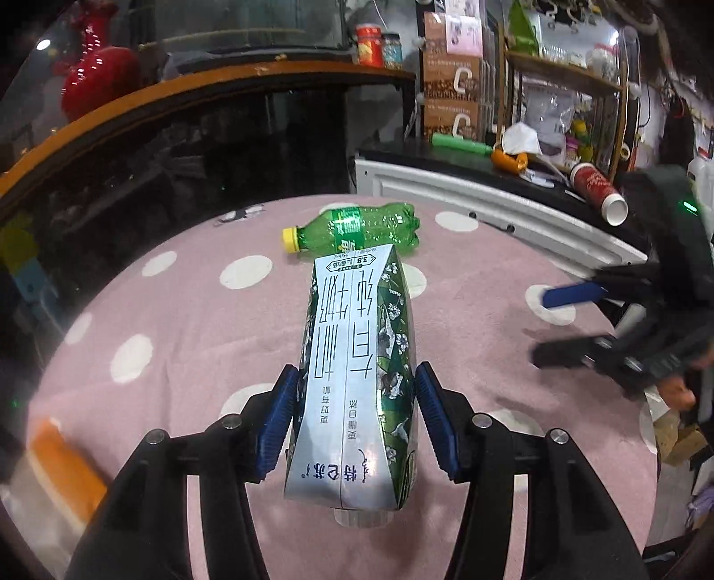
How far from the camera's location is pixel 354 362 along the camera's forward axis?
107mm

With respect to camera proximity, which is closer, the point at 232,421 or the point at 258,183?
the point at 232,421

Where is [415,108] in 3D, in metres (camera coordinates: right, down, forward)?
(0.204, -0.675, 0.780)

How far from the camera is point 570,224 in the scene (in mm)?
434

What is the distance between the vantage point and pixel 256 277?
31.9 cm

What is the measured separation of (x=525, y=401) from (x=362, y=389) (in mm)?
167

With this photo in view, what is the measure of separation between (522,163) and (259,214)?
1.941ft

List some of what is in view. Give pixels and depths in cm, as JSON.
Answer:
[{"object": "pink dotted tablecloth", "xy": [178, 330], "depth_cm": 25.7}, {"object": "green milk carton", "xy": [357, 370], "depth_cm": 10.4}]

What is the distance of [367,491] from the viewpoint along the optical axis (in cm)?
7.7

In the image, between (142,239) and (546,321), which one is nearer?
(546,321)

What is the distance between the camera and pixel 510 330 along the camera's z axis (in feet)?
0.79

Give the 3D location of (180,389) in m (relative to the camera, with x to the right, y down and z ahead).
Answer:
(-0.162, 0.082, 0.203)

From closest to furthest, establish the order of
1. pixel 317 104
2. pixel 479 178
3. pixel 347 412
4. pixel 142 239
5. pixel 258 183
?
pixel 347 412 → pixel 479 178 → pixel 142 239 → pixel 317 104 → pixel 258 183

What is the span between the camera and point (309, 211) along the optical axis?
450 mm

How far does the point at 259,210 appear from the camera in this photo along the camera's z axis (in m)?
0.48

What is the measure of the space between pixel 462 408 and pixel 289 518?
140 mm

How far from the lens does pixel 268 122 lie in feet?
3.94

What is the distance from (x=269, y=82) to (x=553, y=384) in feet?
2.31
